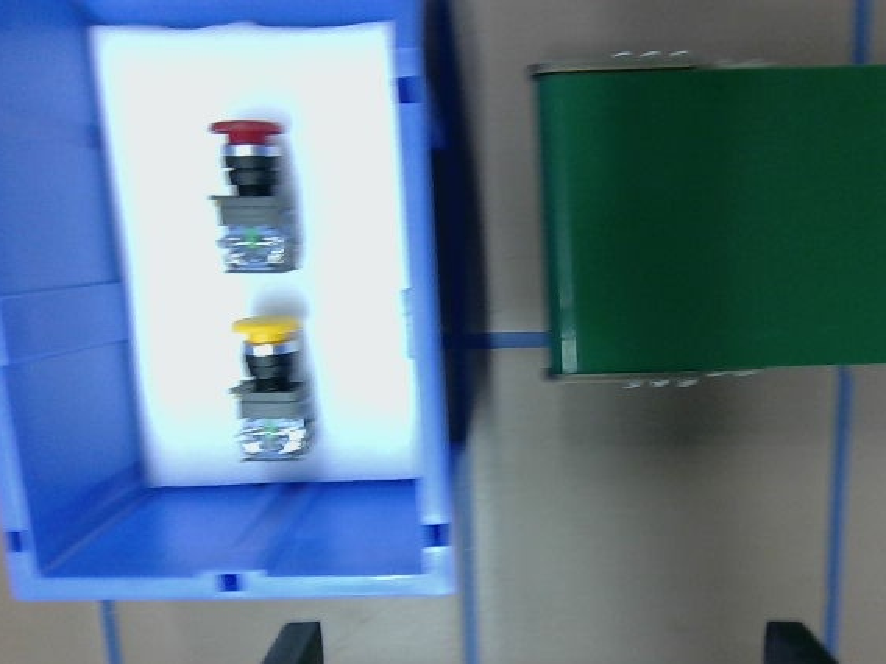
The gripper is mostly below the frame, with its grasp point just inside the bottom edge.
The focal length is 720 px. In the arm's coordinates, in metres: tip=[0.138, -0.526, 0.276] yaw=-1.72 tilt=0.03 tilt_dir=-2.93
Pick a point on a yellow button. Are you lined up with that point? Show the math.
Yellow button: pixel (267, 379)
Going straight down, the gripper lands at: (512, 406)
Gap right in the image ≈ -0.138 m
Gap up in the image ≈ 0.023 m
Image right, in the arm's axes = (cos(yaw), sin(yaw)) = (cos(-1.72), sin(-1.72)) = (-0.149, -0.989)
Image up, in the arm's axes = (-sin(yaw), cos(yaw)) = (0.989, -0.149)
Move = gap right × image right + gap up × image up = -0.138 × (-0.149, -0.989) + 0.023 × (0.989, -0.149) = (0.043, 0.133) m
Goal = tip + move = (0.138, -0.526) + (0.043, 0.133) = (0.181, -0.393) m
Length of the move = √(0.043² + 0.133²) = 0.140 m
Lined up (within 0.02 m)? 0.140 ≥ 0.02, so no
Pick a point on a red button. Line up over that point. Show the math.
Red button: pixel (247, 173)
Going straight down, the gripper lands at: (512, 406)
Gap right in the image ≈ -0.141 m
Gap up in the image ≈ 0.135 m
Image right, in the arm's axes = (cos(yaw), sin(yaw)) = (cos(-1.72), sin(-1.72)) = (-0.149, -0.989)
Image up, in the arm's axes = (-sin(yaw), cos(yaw)) = (0.989, -0.149)
Move = gap right × image right + gap up × image up = -0.141 × (-0.149, -0.989) + 0.135 × (0.989, -0.149) = (0.155, 0.119) m
Goal = tip + move = (0.138, -0.526) + (0.155, 0.119) = (0.293, -0.407) m
Length of the move = √(0.155² + 0.119²) = 0.195 m
Already lined up (within 0.02 m)? 0.195 ≥ 0.02, so no
